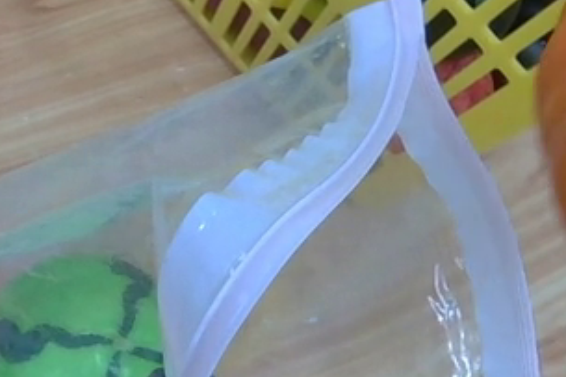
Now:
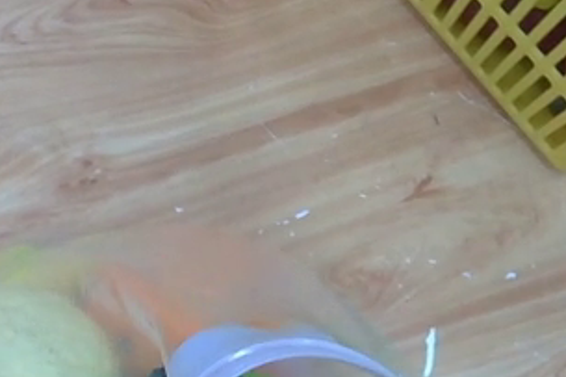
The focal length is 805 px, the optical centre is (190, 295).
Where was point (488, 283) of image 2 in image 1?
[291, 329]
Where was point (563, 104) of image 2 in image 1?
hidden
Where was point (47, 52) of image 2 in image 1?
out of view
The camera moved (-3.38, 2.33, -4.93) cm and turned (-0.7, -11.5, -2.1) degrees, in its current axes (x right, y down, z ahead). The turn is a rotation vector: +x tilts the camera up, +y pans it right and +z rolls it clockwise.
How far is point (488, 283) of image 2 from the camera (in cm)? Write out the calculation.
In image 1: (291, 329)
Lens distortion: small
Without the rotation = (291, 329) rotated by (0.7, 11.5, 2.1) degrees = (460, 327)
Shift in y = 327 - 283 = 44 px
Pixels from centre = 327 - 295 = 32 px
Depth = (focal length · move down - pixels from centre · move ahead) / shift = (805 · 2.33 - 32 · (-4.93)) / 44 = (1875.65 - (-157.76)) / 44 = 2033.41 / 44 = 46.2 cm
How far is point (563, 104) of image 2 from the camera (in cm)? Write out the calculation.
In image 1: hidden, so can't triangulate
Estimated depth ≈ 44.0 cm
